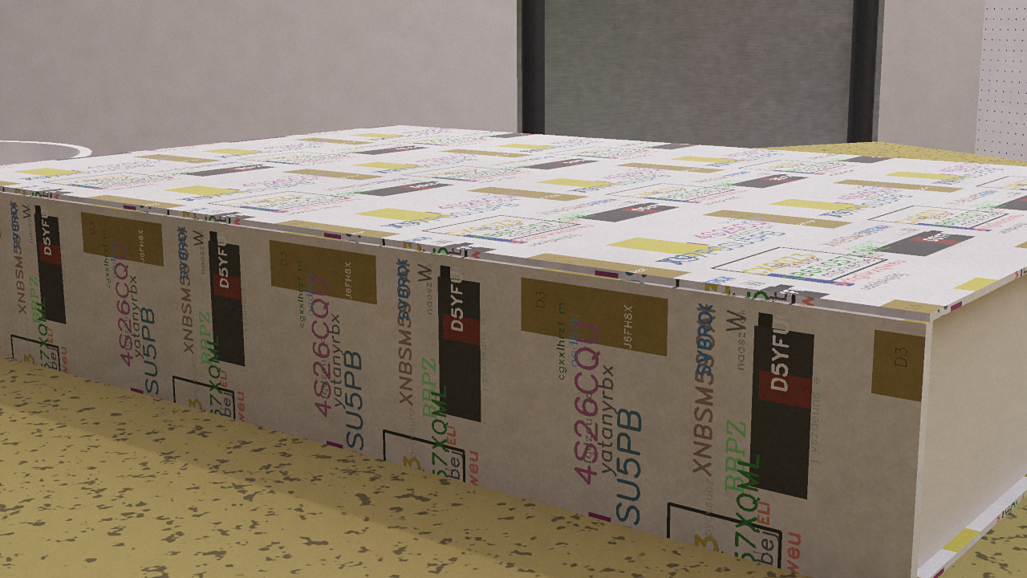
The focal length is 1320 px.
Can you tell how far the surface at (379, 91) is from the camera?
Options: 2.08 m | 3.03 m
3.03 m

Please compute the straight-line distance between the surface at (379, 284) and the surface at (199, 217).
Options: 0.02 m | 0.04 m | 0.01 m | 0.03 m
0.04 m

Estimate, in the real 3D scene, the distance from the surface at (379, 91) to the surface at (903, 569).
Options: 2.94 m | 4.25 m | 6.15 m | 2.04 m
2.94 m

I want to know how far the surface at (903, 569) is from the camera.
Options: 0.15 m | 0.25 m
0.15 m

